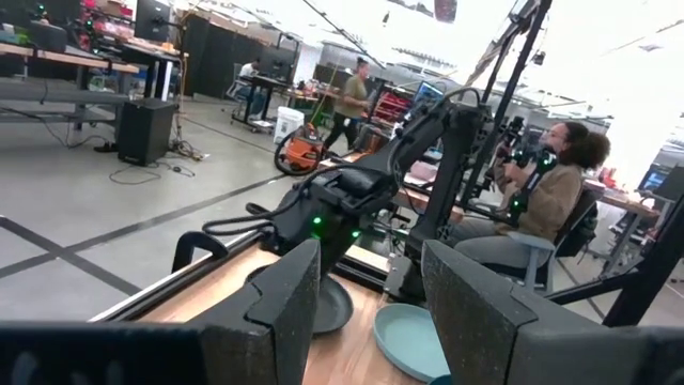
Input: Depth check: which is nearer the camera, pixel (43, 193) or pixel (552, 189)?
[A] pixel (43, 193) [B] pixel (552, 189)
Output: B
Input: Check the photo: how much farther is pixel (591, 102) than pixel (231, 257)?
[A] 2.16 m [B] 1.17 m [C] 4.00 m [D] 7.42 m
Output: C
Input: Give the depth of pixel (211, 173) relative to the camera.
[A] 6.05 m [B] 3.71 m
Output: B
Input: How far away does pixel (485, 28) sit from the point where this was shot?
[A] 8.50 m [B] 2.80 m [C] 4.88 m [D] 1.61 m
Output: C
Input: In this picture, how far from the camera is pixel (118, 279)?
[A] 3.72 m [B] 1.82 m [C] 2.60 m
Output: B
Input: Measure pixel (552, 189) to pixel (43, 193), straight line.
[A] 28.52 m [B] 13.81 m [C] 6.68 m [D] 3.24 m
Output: D
